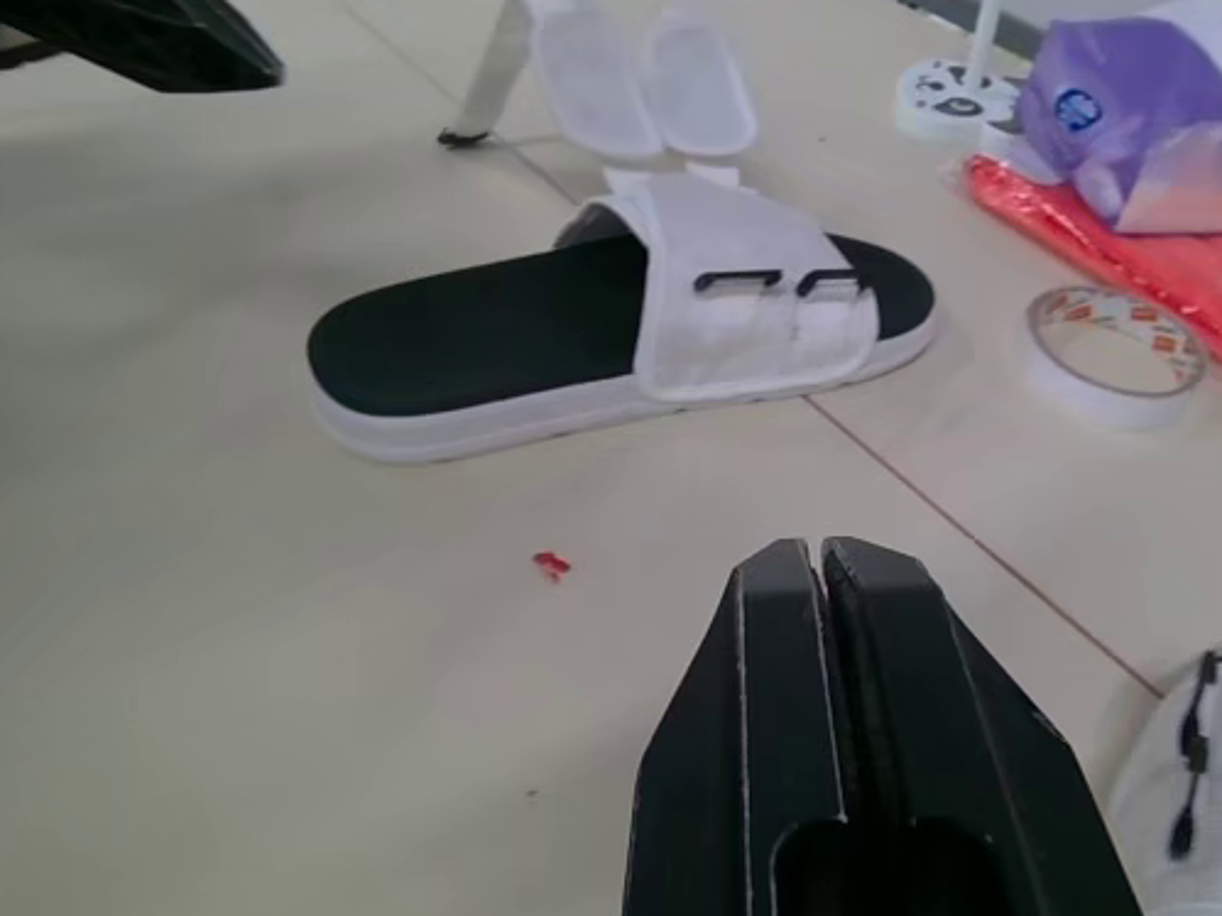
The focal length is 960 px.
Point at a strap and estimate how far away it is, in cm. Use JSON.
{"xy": [757, 309], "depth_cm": 35.0}
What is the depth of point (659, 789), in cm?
6.6
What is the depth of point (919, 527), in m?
0.35
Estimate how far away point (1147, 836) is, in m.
0.25
